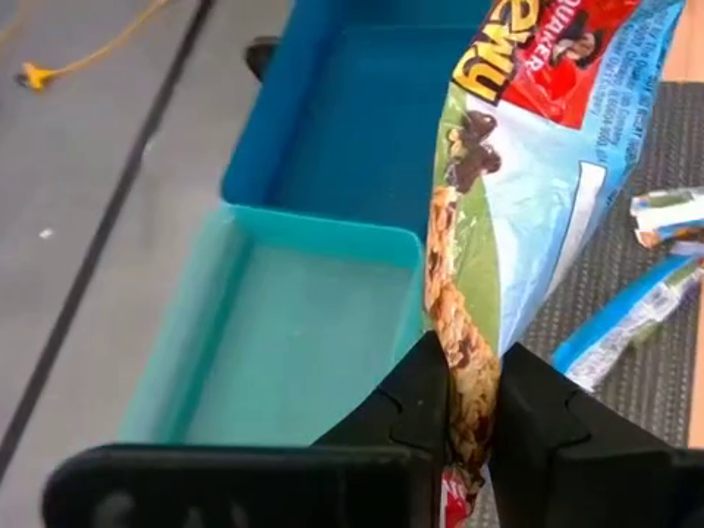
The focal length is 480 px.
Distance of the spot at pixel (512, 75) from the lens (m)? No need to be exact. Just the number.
0.09
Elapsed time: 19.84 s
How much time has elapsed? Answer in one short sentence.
The elapsed time is 19.84 s.
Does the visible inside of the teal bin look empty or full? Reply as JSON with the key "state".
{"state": "empty"}
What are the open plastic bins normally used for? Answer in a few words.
Holding or sorting items
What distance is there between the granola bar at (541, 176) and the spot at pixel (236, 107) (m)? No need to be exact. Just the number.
1.79
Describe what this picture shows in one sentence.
A black gripper holds a wrapped Quaker chewy bar near two open plastic bins, with more wrapped items on a dark textured surface to the right.
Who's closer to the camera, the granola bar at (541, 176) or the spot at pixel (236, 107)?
granola bar at (541, 176)
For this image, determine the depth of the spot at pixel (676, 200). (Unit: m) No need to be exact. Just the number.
0.31
